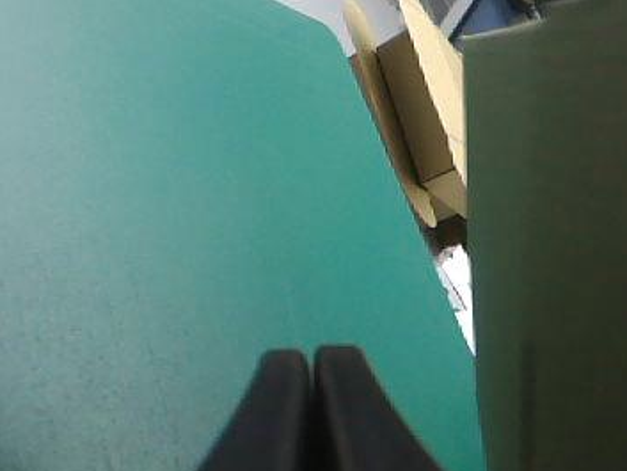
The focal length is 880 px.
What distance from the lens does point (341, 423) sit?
0.095 m

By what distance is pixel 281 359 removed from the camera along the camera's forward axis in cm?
11.2

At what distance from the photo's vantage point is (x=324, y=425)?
9.9 cm

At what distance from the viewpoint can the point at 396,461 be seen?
8.8 centimetres
